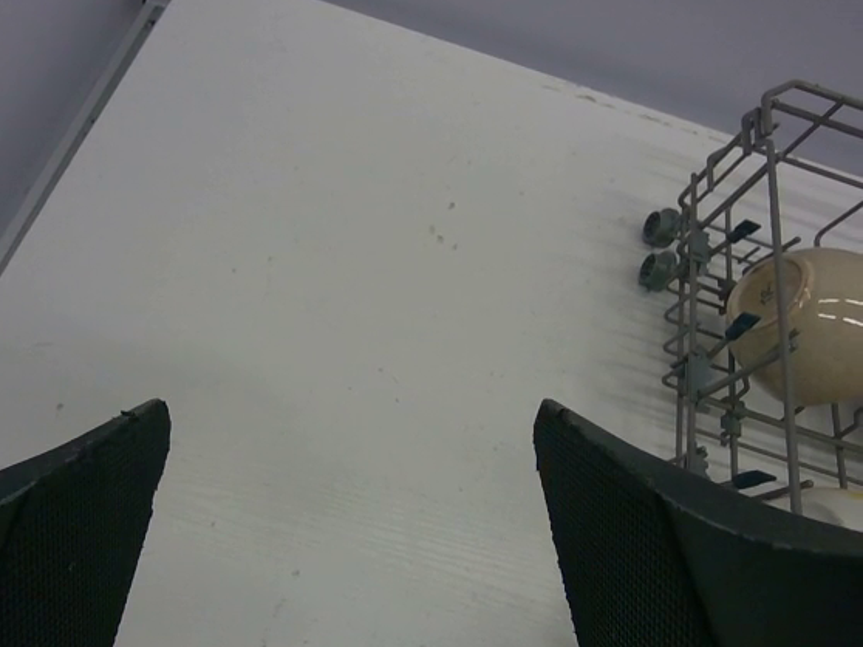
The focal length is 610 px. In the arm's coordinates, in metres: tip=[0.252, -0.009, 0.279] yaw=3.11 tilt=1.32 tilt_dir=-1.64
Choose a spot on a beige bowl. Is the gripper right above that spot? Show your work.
Beige bowl: pixel (823, 277)
Going straight down, the gripper lands at: (294, 574)
Gap right in the picture ≈ 0.328 m
Gap up in the picture ≈ 0.170 m
Picture right, in the arm's axes = (cos(yaw), sin(yaw)) = (cos(3.11), sin(3.11)) = (-1.000, 0.032)
Picture up, in the arm's axes = (-sin(yaw), cos(yaw)) = (-0.032, -1.000)
Move = gap right · picture right + gap up · picture up = 0.328 · (-1.000, 0.032) + 0.170 · (-0.032, -1.000) = (-0.333, -0.160) m
Target = tip + move = (0.252, -0.009) + (-0.333, -0.160) = (-0.081, -0.169) m
Length of the move = √((-0.333)² + (-0.160)²) = 0.369 m
Lined up (within 0.02 m)? 0.369 ≥ 0.02, so no
